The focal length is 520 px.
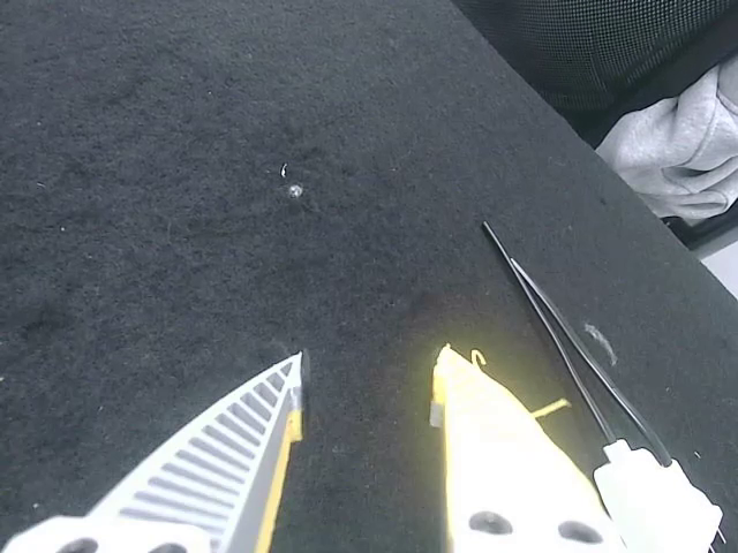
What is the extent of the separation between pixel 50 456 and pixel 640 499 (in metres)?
0.23

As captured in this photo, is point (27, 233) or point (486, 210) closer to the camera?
point (27, 233)

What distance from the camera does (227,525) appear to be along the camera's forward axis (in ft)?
0.26

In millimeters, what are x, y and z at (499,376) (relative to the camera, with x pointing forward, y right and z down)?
(245, 67, 49)

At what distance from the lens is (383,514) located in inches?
7.56

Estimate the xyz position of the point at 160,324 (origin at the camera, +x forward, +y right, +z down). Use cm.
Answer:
(18.7, -6.9, 1.9)

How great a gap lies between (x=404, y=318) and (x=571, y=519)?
15.7 cm

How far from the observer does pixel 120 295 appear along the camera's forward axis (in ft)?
0.61

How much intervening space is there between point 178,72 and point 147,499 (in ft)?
0.69

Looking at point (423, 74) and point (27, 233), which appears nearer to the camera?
point (27, 233)

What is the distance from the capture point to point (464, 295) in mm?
258

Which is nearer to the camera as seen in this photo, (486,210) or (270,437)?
(270,437)

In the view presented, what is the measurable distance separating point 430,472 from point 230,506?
0.463 ft

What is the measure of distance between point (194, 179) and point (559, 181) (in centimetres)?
23.5

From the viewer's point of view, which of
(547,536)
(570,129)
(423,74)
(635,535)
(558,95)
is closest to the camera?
(547,536)

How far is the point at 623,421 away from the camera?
0.878 ft

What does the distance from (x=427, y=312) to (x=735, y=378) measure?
0.752 feet

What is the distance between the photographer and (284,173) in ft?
0.79

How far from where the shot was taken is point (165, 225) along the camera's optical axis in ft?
0.67

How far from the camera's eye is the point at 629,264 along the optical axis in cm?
33.4

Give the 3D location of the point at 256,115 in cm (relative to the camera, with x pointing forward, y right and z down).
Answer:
(25.0, -4.7, -7.4)

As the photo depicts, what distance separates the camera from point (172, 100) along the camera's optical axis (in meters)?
0.23

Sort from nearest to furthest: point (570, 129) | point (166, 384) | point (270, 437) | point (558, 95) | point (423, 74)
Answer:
point (270, 437) → point (166, 384) → point (423, 74) → point (570, 129) → point (558, 95)
